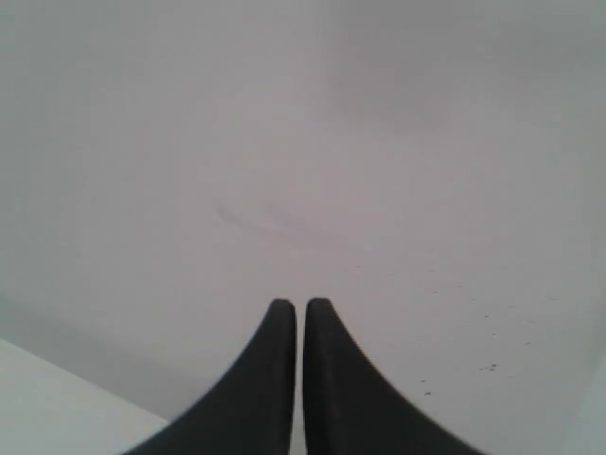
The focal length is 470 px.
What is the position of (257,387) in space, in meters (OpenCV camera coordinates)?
(-0.007, 0.029, 0.076)

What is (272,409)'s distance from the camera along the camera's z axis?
7.0 centimetres

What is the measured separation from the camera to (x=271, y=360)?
85 mm

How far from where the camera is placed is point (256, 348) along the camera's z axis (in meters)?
0.09

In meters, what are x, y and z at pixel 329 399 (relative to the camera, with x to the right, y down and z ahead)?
(0.004, 0.030, 0.073)

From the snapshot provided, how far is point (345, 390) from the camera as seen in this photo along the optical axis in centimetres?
7.6

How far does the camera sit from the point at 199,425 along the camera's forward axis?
0.07m

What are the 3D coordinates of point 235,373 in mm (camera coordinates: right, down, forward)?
(-12, 29, 82)

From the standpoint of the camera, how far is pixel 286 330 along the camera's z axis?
0.10 meters

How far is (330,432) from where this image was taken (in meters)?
0.07

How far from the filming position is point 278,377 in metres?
0.08

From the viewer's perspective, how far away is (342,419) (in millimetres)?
67
